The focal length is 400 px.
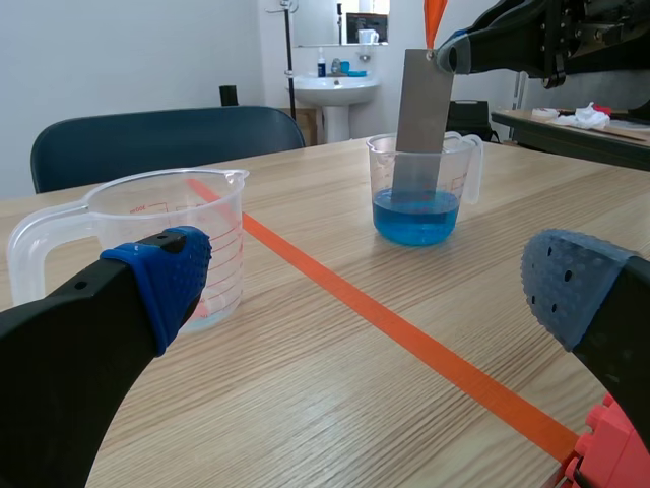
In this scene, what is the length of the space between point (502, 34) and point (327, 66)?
249.7cm

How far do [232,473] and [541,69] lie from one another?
13.65 inches

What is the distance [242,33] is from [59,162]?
213.7 cm

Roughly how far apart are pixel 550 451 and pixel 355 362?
102mm

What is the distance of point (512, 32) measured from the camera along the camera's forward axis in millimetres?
297

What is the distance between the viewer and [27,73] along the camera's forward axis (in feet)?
5.60

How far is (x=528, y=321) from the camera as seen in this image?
26.1cm

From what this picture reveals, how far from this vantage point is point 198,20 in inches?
84.94

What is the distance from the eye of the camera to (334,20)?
295.6 cm

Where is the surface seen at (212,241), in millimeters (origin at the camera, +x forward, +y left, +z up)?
(229, 66, 6)

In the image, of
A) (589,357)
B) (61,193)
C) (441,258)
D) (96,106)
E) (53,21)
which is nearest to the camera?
(589,357)

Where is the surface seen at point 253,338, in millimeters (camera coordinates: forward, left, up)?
(250, 47, -54)

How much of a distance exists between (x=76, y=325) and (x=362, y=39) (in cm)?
294.9

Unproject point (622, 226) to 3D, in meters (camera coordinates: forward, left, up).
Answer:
(0.400, -0.297, 0.025)

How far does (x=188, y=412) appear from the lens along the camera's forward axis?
7.81 inches

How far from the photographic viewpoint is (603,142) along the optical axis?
2.312 feet

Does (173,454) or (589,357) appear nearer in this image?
(589,357)

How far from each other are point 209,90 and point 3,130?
1025mm

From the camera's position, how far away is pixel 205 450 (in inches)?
7.04

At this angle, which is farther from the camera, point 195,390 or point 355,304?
point 355,304

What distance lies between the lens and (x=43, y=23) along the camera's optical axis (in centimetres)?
169.9

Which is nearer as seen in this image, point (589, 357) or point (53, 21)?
point (589, 357)

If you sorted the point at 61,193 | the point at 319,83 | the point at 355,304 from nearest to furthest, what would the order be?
the point at 355,304 < the point at 61,193 < the point at 319,83
